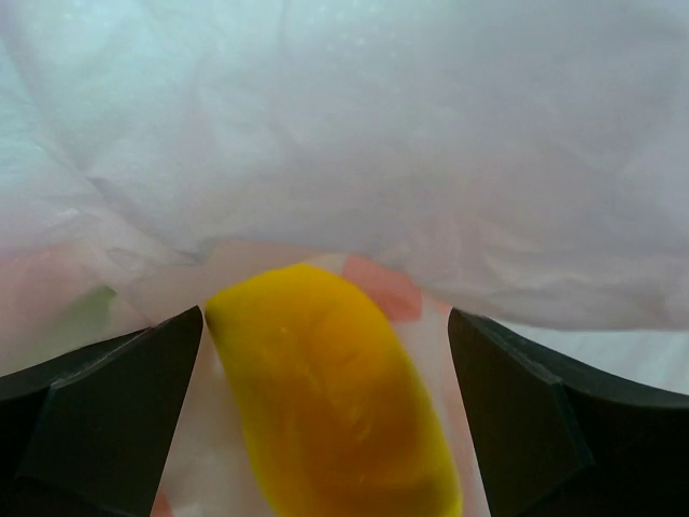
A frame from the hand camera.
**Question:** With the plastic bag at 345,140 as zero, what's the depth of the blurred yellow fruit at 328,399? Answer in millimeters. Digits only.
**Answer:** -81

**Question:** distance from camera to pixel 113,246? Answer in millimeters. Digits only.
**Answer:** 156

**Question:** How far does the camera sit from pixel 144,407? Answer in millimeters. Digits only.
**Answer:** 109

